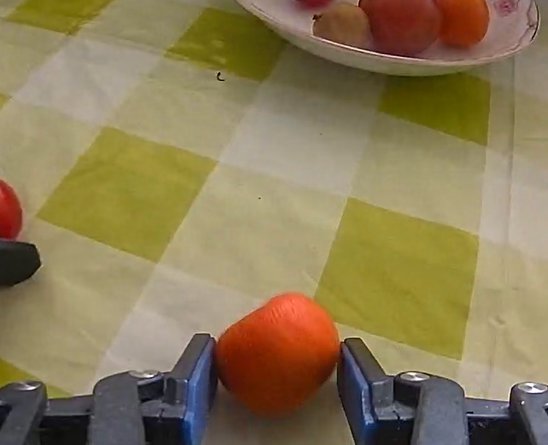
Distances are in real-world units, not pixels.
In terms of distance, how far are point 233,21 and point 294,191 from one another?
129 millimetres

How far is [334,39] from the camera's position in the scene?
24.3cm

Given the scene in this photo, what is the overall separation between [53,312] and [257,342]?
0.084m

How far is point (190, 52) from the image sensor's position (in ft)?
0.881

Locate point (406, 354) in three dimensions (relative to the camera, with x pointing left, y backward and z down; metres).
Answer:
(-0.044, -0.173, 0.044)

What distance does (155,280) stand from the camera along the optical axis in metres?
0.185

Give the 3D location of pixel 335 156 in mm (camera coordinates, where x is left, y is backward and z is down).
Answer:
(-26, -228, -28)

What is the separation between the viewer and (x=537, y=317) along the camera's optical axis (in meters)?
0.182

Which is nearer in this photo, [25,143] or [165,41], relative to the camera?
[25,143]

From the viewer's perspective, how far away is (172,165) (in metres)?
0.219

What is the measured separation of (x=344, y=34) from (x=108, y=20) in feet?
0.450

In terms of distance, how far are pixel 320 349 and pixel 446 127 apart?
0.154 meters

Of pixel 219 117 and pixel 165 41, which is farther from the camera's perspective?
pixel 165 41

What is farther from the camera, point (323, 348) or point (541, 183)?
point (541, 183)

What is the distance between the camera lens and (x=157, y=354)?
168 mm

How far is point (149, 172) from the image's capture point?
216 millimetres

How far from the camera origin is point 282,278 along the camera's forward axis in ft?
0.621

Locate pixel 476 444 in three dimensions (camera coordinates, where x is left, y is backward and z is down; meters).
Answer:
(-0.037, -0.090, 0.041)

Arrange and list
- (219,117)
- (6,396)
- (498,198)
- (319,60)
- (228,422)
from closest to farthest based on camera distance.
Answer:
(6,396) → (228,422) → (498,198) → (219,117) → (319,60)

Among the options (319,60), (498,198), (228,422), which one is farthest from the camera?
(319,60)

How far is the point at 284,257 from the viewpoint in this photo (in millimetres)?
195

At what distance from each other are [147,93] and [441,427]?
0.693ft

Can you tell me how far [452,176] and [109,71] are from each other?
0.171 metres
